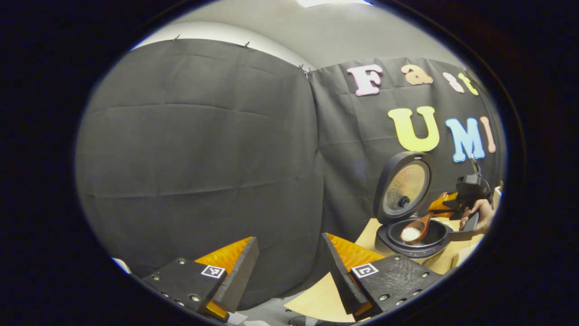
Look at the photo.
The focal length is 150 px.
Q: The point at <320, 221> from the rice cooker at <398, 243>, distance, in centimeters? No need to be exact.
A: approximately 72 cm
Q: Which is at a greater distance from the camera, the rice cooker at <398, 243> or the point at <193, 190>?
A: the point at <193, 190>
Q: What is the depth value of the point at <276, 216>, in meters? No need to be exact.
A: approximately 0.71 m
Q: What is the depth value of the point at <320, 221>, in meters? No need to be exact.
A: approximately 0.95 m
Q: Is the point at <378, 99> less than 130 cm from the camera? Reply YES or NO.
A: YES
